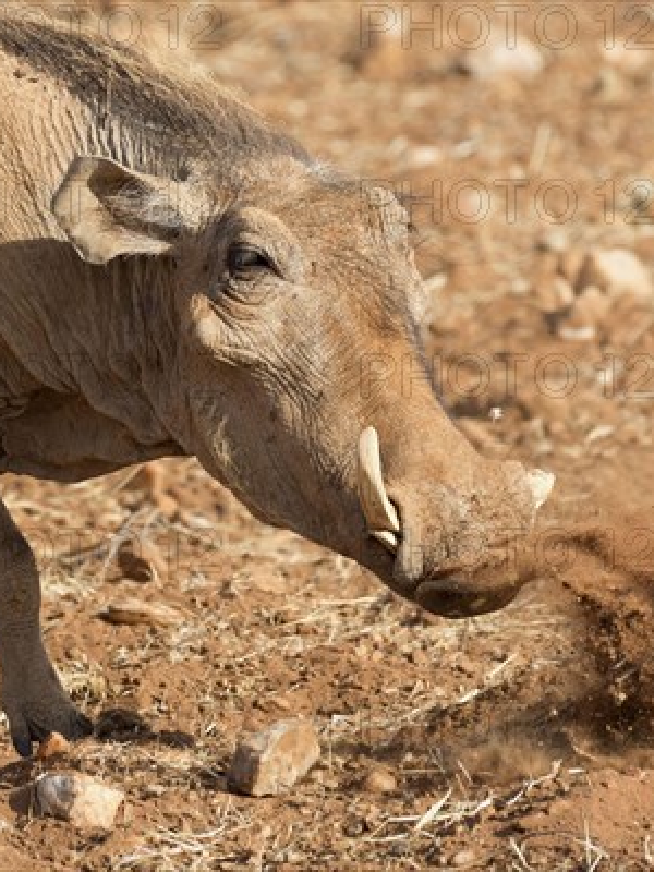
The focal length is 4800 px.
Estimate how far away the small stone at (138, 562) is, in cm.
1821.9
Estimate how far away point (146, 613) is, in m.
17.172
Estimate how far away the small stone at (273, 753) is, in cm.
1300.8
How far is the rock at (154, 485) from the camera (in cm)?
1996.9
